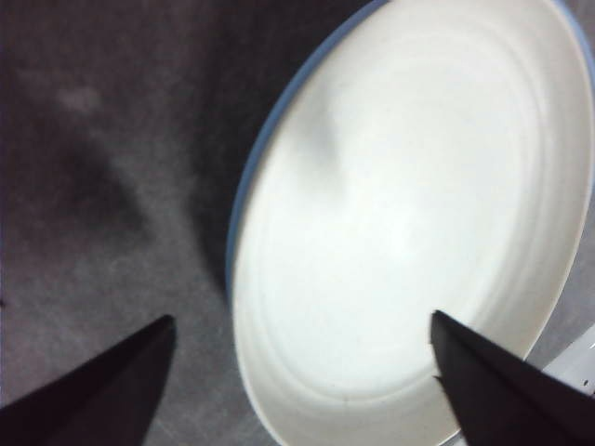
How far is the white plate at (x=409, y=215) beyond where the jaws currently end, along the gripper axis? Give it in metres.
Approx. 0.074 metres

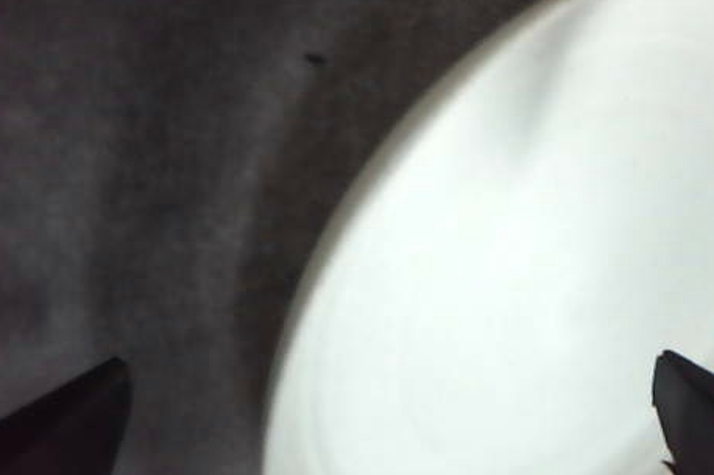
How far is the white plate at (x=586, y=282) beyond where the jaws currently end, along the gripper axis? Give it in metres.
Approx. 0.068 metres

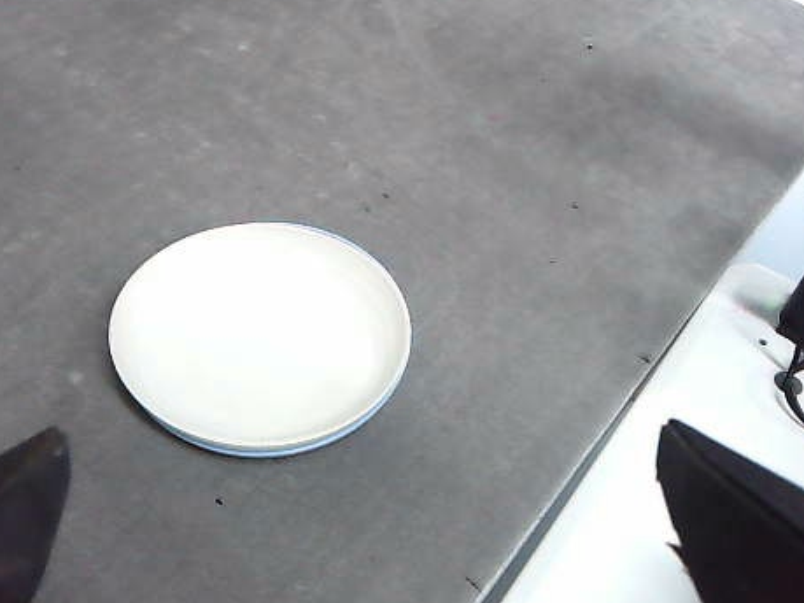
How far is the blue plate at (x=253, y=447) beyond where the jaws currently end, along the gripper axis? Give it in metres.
Approx. 0.321 metres

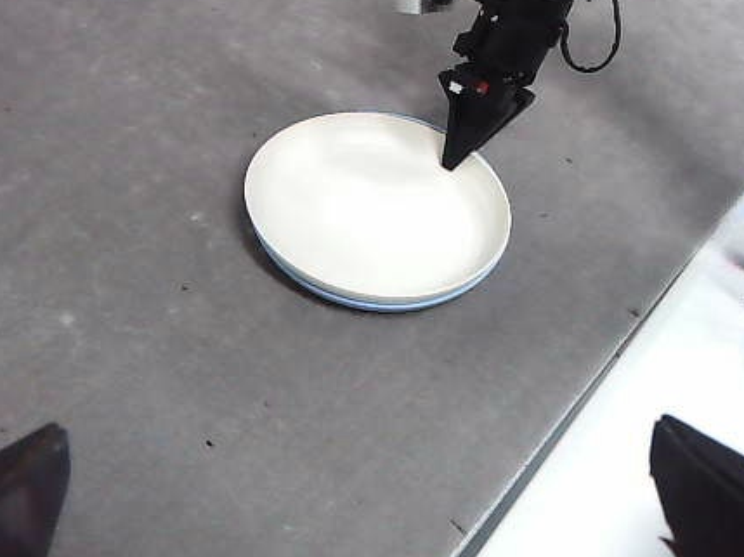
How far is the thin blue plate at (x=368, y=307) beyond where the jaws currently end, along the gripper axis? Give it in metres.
Approx. 0.403 metres

